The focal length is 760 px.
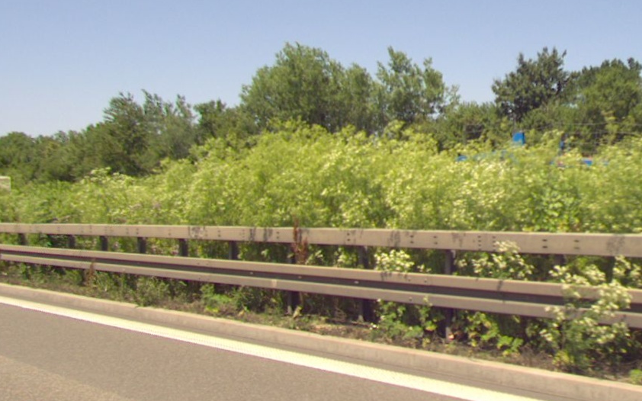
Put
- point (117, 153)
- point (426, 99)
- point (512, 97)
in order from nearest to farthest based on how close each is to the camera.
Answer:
point (512, 97), point (426, 99), point (117, 153)

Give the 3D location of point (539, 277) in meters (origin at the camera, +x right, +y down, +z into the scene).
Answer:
(2.05, 0.70, 6.92)

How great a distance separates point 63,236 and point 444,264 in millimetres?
9661

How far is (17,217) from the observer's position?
19565 mm

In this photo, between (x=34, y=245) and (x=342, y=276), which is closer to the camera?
(x=342, y=276)

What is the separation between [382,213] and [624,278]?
322 cm

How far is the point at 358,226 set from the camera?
880 cm

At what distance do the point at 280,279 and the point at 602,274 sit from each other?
4.07 metres

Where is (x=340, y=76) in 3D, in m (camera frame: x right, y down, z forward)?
(1.39, -7.81, 49.85)

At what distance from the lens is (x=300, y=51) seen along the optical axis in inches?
2014

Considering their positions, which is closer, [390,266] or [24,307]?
[390,266]

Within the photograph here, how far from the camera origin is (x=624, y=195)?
256 inches

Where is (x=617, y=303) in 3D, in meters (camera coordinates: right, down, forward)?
(2.19, 0.75, 5.38)

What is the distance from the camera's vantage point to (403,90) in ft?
146

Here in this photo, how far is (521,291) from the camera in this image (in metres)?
6.53

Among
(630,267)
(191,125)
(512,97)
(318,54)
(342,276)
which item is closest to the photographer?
(630,267)

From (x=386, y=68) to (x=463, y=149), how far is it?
38806 millimetres

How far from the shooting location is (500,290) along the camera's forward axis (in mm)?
6703

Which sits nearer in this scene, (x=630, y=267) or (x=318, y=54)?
(x=630, y=267)

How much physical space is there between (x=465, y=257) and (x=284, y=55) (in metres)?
46.5

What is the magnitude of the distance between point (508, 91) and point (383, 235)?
3143cm

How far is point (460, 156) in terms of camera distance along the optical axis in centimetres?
862

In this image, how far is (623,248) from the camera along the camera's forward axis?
5.96 metres
